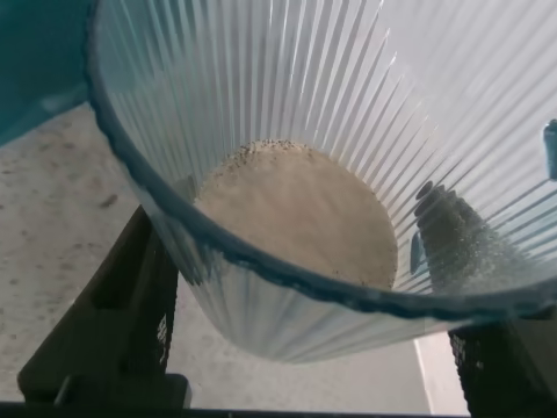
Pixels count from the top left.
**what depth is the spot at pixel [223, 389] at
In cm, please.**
31.1

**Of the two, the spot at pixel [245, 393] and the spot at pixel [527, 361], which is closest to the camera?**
spot at pixel [527, 361]

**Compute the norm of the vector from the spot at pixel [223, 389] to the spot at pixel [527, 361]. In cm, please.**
28.5

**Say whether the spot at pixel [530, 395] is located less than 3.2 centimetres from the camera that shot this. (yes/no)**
no

